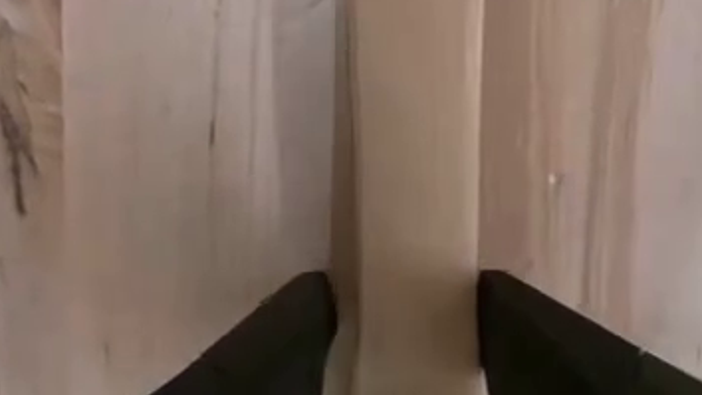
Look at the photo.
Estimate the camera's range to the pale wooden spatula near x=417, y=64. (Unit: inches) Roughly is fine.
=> approx. 4 inches
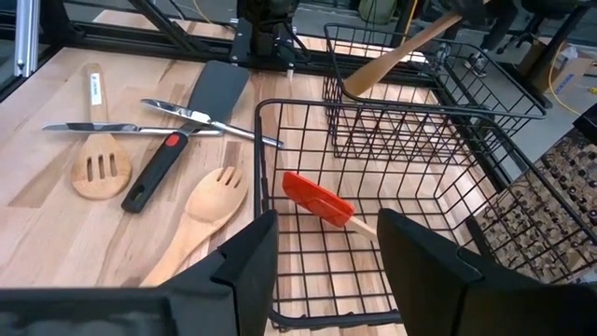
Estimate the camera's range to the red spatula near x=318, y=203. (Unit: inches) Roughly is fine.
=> approx. 13 inches
